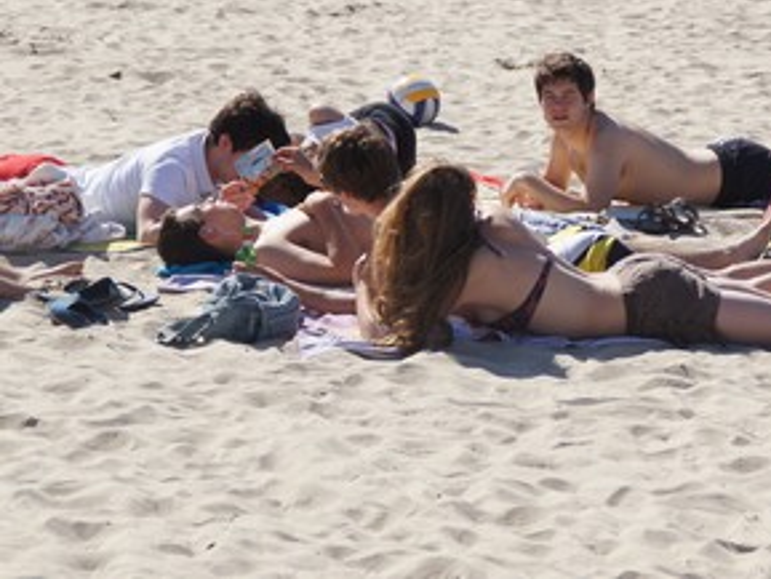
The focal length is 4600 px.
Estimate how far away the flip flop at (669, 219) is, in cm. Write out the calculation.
Edge pixels: (633, 224), (703, 224)
Actual size: about 23.5 cm
Size in the image = 703 - 633 = 70 px
Distance from the camera = focal length * actual size / size in the image = 4600 * 23.5 / 70 = 1544.3 cm
